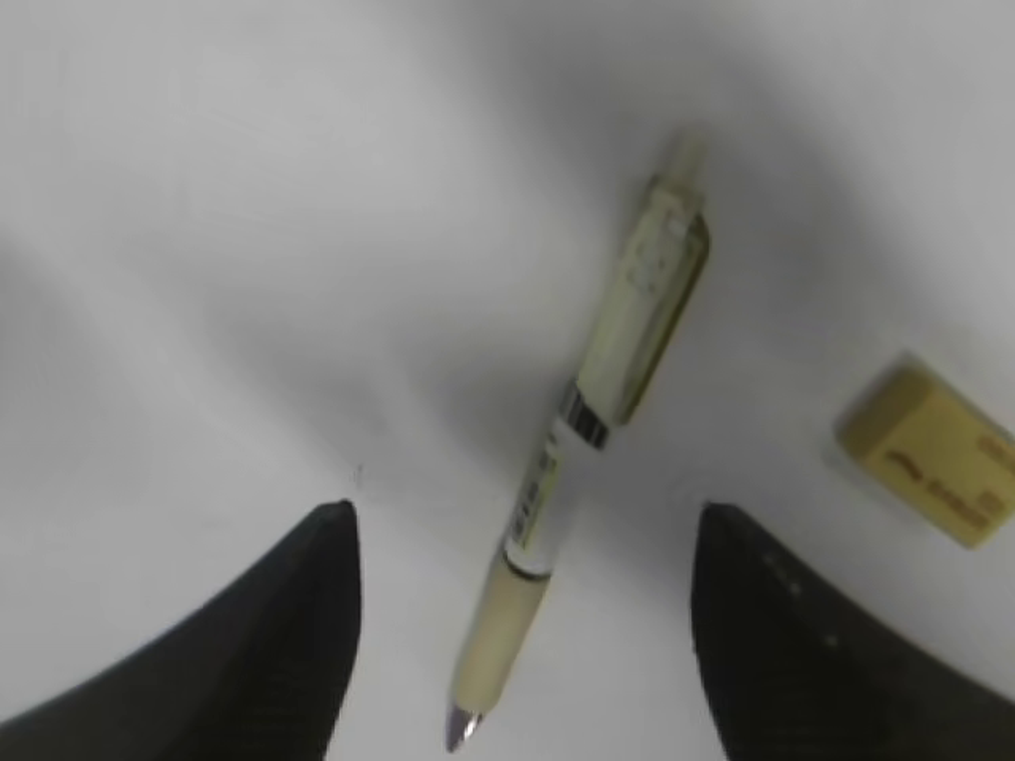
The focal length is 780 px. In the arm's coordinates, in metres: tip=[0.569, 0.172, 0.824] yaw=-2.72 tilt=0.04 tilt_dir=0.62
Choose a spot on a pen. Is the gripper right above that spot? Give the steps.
Pen: pixel (595, 422)
Spot straight below the gripper: (531, 431)
Offset right in the image ≈ 0.013 m
Offset up in the image ≈ 0.006 m
Image right, in the arm's axes = (cos(yaw), sin(yaw)) = (cos(-2.72), sin(-2.72)) = (-0.912, -0.409)
Image up, in the arm's axes = (-sin(yaw), cos(yaw)) = (0.409, -0.912)
Move = offset right × image right + offset up × image up = 0.013 × (-0.912, -0.409) + 0.006 × (0.409, -0.912) = (-0.009, -0.011) m
Target = tip + move = (0.569, 0.172) + (-0.009, -0.011) = (0.560, 0.161) m
Distance to move = √((-0.009)² + (-0.011)²) = 0.014 m
Lined up (within 0.02 m)? 0.014 < 0.02, so yes
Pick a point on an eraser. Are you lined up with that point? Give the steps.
Eraser: pixel (931, 471)
Spot straight below the gripper: (531, 431)
Offset right in the image ≈ 0.080 m
Offset up in the image ≈ -0.003 m
Image right, in the arm's axes = (cos(yaw), sin(yaw)) = (cos(-2.72), sin(-2.72)) = (-0.912, -0.409)
Image up, in the arm's axes = (-sin(yaw), cos(yaw)) = (0.409, -0.912)
Move = offset right × image right + offset up × image up = 0.080 × (-0.912, -0.409) + (-0.003) × (0.409, -0.912) = (-0.074, -0.030) m
Target = tip + move = (0.569, 0.172) + (-0.074, -0.030) = (0.495, 0.142) m
Distance to move = √((-0.074)² + (-0.030)²) = 0.080 m
Lined up (within 0.02 m)? 0.080 ≥ 0.02, so no
